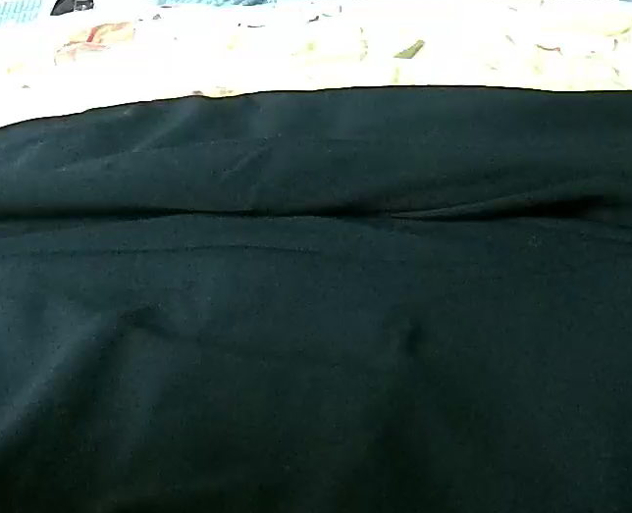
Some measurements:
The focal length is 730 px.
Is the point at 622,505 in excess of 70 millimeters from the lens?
Yes.
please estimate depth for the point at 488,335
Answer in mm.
201 millimeters from the camera.
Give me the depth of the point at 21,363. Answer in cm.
Its depth is about 21.2 centimeters.
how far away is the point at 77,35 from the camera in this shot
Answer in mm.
It's roughly 719 millimeters from the lens.
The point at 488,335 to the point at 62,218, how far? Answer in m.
About 0.191 meters, straight-line.
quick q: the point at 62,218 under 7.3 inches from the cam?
No.
